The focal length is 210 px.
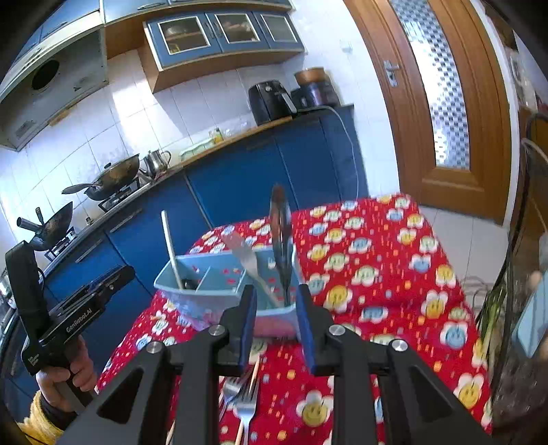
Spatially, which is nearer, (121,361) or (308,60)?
(121,361)

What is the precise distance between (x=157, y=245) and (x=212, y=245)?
351 mm

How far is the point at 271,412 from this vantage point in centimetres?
16.3

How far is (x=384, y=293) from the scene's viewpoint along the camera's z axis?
24.1cm

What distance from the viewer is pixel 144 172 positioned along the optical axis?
97.6 centimetres

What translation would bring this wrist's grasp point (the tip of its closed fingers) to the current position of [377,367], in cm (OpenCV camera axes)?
(3.9, 1.4, -6.7)

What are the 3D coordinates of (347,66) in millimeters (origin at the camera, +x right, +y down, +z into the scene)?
(499, -1176, 1020)

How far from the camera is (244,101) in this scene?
1273mm

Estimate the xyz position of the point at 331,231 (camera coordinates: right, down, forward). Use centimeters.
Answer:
(10.9, -1.1, 39.5)

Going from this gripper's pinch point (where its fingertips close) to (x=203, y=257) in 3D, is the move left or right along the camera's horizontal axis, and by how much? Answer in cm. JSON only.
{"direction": "left", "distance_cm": 9.5}

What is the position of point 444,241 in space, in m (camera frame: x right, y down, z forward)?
(0.991, 0.020, 0.930)

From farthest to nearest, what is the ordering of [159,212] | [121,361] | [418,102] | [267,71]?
[267,71] → [418,102] → [159,212] → [121,361]

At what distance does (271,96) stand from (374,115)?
712mm

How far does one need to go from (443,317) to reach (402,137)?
1330mm

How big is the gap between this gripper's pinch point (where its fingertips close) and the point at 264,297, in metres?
0.129

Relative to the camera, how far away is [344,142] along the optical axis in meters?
1.264

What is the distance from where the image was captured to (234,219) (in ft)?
2.981

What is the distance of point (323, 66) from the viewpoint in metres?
1.139

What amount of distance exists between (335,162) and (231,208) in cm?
76.5

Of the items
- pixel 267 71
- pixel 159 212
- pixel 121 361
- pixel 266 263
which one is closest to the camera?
pixel 266 263

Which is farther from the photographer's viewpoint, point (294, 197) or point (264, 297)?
point (294, 197)

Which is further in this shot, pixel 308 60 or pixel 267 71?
pixel 267 71

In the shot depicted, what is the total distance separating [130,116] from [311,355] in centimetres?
139.1

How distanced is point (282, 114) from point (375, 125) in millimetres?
664

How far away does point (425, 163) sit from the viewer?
105.7 centimetres

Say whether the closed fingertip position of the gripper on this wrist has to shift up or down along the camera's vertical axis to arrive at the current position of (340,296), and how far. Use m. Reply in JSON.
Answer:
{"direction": "down", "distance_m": 0.043}

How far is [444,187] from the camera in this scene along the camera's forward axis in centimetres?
102.1
